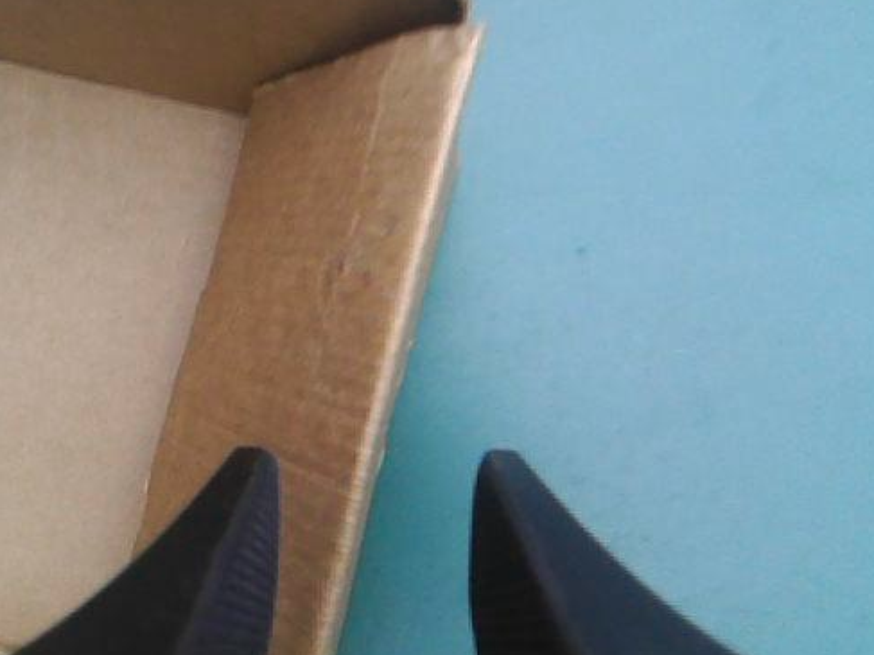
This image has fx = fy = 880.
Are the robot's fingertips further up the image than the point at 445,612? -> Yes.
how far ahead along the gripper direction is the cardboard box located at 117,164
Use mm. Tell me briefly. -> I'd say 171 mm.
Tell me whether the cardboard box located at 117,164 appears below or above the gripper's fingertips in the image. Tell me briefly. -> The cardboard box located at 117,164 appears above the gripper's fingertips in the image.
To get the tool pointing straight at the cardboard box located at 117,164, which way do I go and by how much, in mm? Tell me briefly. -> Slide 79 mm left and 8 mm up.
